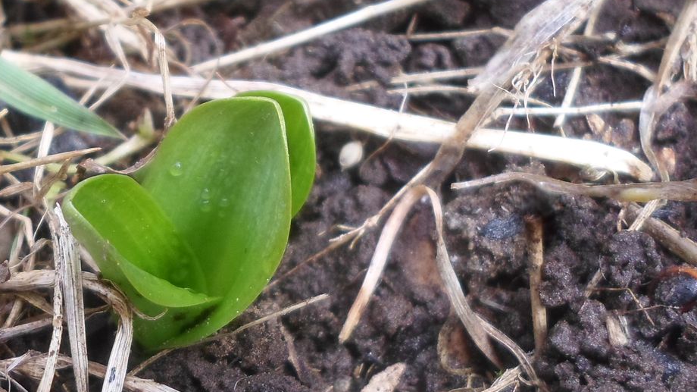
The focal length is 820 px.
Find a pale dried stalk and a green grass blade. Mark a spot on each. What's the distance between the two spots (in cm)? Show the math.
Pale dried stalk: at (358, 116), depth: about 13.3 cm
Green grass blade: at (29, 92), depth: about 13.4 cm
Difference in the image plane: about 5.4 cm
Depth difference = 13.4 - 13.3 = 0.1 cm
Total distance = sqrt(difference in the image plane^2 + depth difference^2) = sqrt(5.4^2 + 0.1^2) = 5.4 cm
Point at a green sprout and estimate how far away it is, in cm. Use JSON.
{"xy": [200, 214], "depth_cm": 11.5}
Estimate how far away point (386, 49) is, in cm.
14.2
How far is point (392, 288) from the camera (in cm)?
12.5
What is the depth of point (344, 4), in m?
0.151
